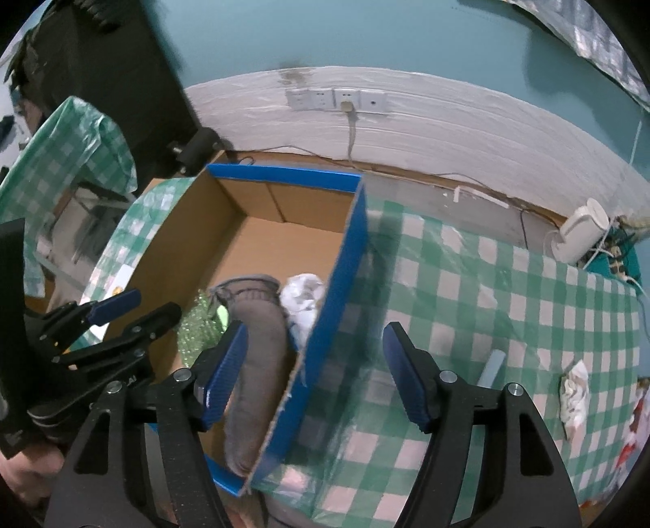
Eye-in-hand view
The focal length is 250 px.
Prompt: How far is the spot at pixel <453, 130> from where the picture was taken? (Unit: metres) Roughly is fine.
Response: approx. 0.61 m

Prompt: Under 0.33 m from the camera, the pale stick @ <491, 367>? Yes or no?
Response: yes

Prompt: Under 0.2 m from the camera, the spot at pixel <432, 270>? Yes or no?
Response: no

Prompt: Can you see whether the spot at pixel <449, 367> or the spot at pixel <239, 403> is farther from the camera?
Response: the spot at pixel <449, 367>

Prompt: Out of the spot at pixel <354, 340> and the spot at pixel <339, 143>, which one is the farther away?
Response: the spot at pixel <339, 143>

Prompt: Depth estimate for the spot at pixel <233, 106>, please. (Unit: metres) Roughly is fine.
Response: approx. 0.82 m

